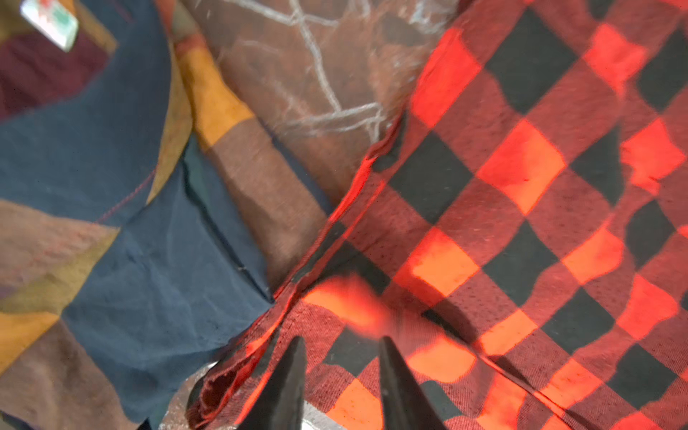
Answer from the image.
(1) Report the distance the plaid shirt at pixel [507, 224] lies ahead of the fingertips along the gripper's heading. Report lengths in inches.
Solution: about 2.5 inches
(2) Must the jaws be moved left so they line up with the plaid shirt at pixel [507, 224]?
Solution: no
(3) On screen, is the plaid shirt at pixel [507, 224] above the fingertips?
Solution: yes
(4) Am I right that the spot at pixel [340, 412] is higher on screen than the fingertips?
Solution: no
